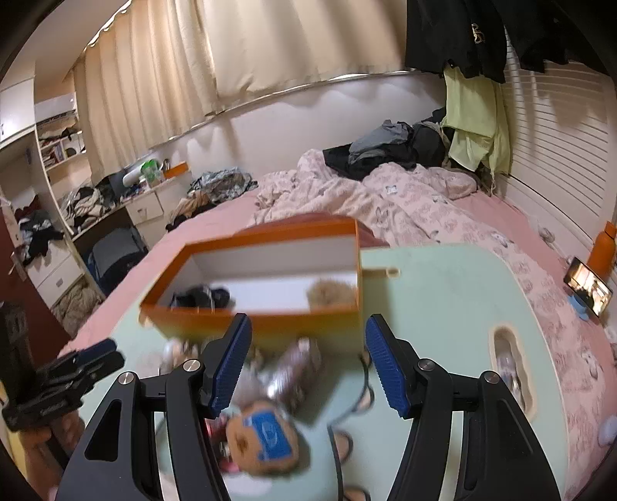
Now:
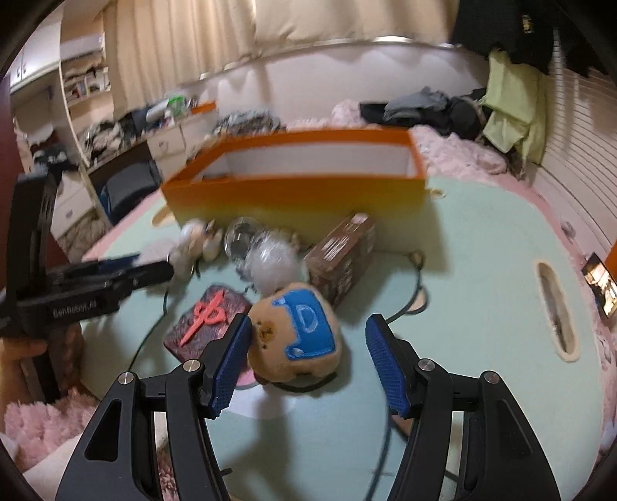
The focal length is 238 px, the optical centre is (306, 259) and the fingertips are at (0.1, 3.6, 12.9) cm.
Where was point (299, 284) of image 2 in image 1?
[260, 405]
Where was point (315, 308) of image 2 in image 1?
[272, 427]
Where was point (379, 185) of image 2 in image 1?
[320, 317]
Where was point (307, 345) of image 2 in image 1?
[272, 453]
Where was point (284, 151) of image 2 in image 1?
[246, 251]
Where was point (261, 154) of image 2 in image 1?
[225, 255]
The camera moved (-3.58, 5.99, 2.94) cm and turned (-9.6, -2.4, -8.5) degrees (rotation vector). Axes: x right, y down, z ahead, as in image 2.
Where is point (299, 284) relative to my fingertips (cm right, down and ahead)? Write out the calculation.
In image 1: (260, 405)
Lens distortion: too large to triangulate
Depth ≈ 13.2 cm
Right of the camera = (x - centre x) · depth / focal length = (299 - 306) · 13.2 / 238 = -0.4 cm
Down from the camera = (y - centre y) · depth / focal length = (284 - 259) · 13.2 / 238 = 1.4 cm
Offset = (right, down, depth) - fingertips = (-0.4, 1.4, 13.2) - (0.1, 3.6, 12.9) = (-0.5, -2.2, 0.3) cm
Between the fingers? no
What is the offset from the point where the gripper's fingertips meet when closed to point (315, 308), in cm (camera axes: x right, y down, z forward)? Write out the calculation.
In image 1: (272, 427)
Lens distortion: too large to triangulate
Depth ≈ 11.6 cm
Right of the camera = (x - centre x) · depth / focal length = (315 - 306) · 11.6 / 238 = 0.4 cm
Down from the camera = (y - centre y) · depth / focal length = (308 - 259) · 11.6 / 238 = 2.4 cm
Offset = (right, down, depth) - fingertips = (0.4, 2.4, 11.6) - (0.1, 3.6, 12.9) = (0.3, -1.2, -1.3) cm
Between the fingers? maybe
